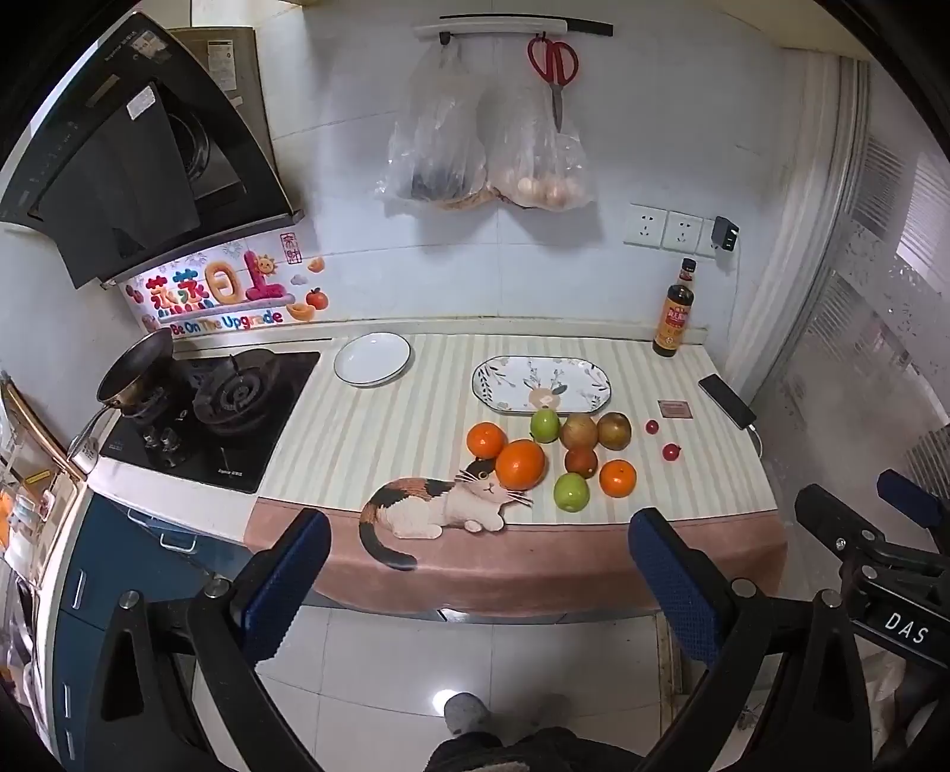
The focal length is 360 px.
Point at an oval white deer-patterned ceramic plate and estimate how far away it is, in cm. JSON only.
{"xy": [509, 384], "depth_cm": 73.6}
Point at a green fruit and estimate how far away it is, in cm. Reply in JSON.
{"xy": [572, 494], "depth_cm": 52.1}
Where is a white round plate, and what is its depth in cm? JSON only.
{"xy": [371, 360], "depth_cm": 80.5}
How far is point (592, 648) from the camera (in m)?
0.98
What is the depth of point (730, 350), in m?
0.74
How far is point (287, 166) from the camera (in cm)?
55.5
